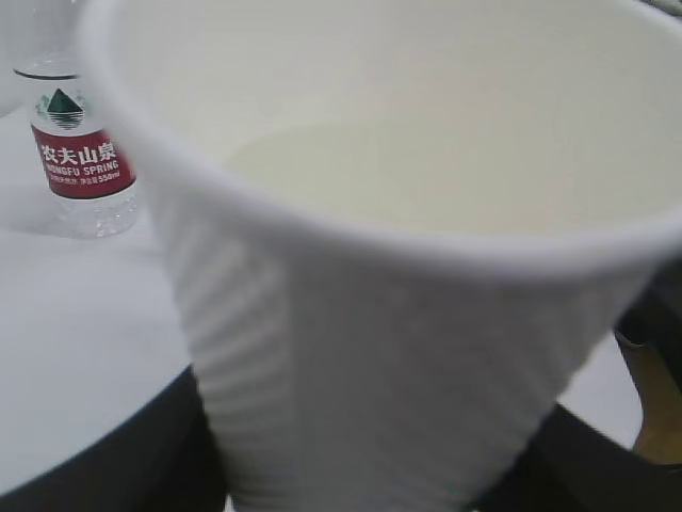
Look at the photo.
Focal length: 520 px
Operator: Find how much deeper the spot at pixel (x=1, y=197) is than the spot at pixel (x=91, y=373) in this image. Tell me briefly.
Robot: Estimated 5.6 inches.
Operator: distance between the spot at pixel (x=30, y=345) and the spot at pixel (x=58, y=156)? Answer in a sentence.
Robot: The distance is about 5.2 inches.
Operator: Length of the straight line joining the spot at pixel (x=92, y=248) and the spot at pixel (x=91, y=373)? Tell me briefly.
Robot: Looks like 4.8 inches.
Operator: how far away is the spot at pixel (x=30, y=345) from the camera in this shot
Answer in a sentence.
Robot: It's roughly 12.3 inches from the lens.
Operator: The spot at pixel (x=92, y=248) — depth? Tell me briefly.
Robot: Depth: 15.3 inches.
